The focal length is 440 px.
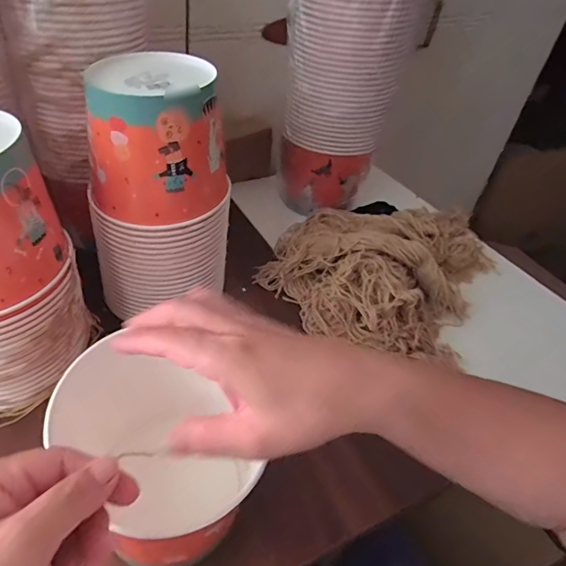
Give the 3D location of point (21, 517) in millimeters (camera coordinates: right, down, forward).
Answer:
(-109, 97, 179)

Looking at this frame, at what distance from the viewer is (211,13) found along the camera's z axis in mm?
654

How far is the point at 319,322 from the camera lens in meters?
0.57

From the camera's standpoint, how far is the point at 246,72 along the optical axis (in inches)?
27.78

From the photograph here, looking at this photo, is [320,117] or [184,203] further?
[320,117]

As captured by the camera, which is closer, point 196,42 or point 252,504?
point 252,504

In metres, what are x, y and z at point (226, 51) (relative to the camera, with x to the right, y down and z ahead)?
(-0.094, -0.389, 0.688)

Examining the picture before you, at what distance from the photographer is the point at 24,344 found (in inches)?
15.98

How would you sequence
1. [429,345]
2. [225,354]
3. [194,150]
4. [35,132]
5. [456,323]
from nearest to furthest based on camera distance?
1. [225,354]
2. [194,150]
3. [35,132]
4. [429,345]
5. [456,323]

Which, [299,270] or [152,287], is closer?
[152,287]

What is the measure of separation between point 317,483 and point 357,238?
30.2 cm

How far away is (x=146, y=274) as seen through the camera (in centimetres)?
50.2

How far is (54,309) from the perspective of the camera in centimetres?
41.2

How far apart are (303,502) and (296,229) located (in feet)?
1.19

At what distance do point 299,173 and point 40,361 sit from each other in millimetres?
478

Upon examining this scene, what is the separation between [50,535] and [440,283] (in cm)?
54.9

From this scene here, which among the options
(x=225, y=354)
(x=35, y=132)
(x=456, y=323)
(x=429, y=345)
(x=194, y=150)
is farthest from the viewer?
(x=456, y=323)

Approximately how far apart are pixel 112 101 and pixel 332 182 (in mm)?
417

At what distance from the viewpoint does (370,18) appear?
1.704 ft

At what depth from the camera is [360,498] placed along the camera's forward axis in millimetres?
435

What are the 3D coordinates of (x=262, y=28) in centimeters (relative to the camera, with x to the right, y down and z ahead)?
(-3.2, -41.6, 67.3)

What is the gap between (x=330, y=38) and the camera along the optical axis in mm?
553
